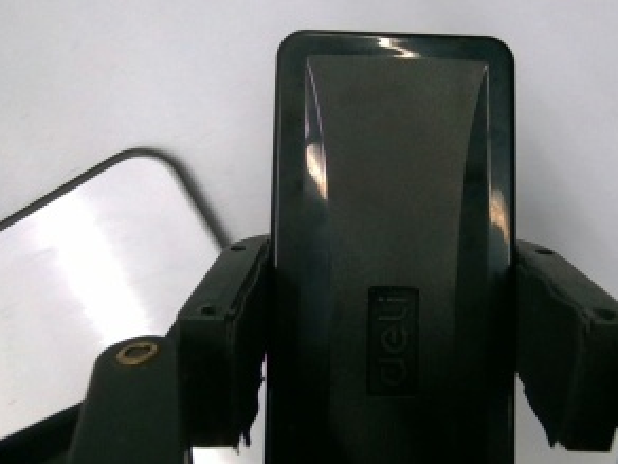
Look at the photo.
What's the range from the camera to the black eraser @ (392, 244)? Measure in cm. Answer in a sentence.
The distance between the lens and the black eraser @ (392, 244) is 8 centimetres.
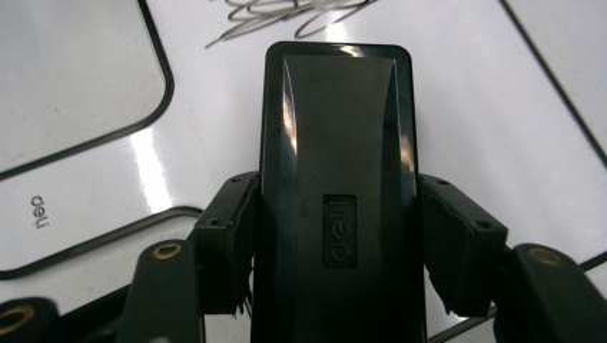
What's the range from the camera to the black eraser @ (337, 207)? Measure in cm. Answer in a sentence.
The distance between the lens and the black eraser @ (337, 207) is 8 centimetres.
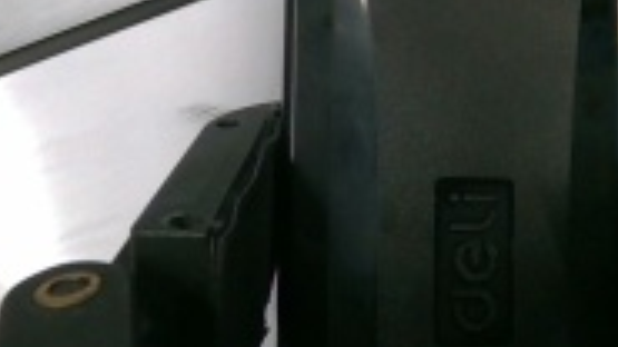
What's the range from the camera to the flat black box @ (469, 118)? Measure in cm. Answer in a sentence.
The distance between the lens and the flat black box @ (469, 118) is 8 centimetres.
